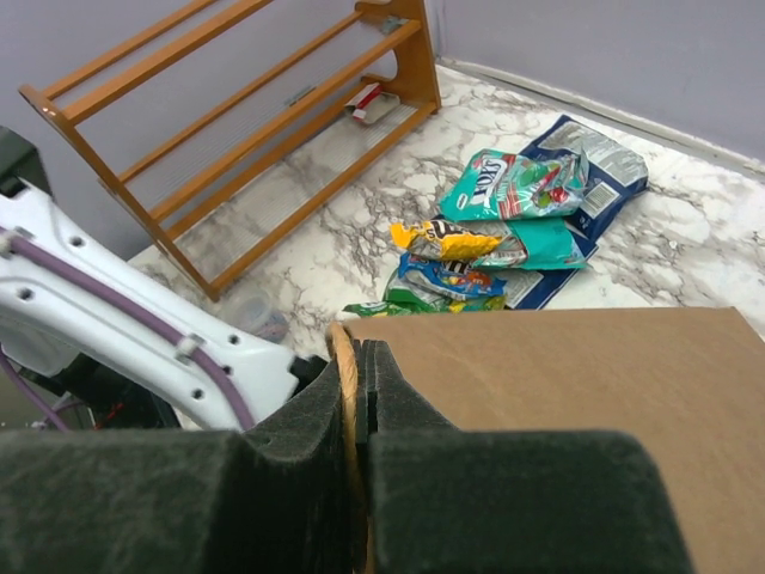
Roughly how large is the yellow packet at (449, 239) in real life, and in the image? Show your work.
Real size ≈ 12.4 cm
Opposite edges: (393, 239), (502, 239)
Size in pixels = 502 − 393 = 109 px
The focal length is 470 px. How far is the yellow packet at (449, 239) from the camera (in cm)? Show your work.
Depth = focal length × real size ÷ size in pixels = 470 × 12.4 ÷ 109 = 53.5 cm
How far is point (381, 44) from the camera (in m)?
0.655
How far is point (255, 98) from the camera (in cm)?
70.9
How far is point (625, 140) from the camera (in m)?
0.650
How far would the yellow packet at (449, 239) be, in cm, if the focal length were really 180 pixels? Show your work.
Depth = focal length × real size ÷ size in pixels = 180 × 12.4 ÷ 109 = 20.5 cm
